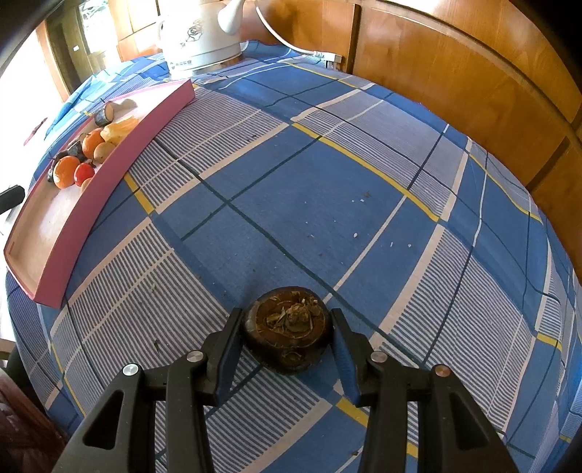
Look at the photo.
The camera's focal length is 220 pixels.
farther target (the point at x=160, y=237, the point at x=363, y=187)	the point at x=363, y=187
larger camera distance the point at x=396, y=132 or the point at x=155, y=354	the point at x=396, y=132
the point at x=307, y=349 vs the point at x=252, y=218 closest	the point at x=307, y=349
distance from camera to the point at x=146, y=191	16.0 centimeters
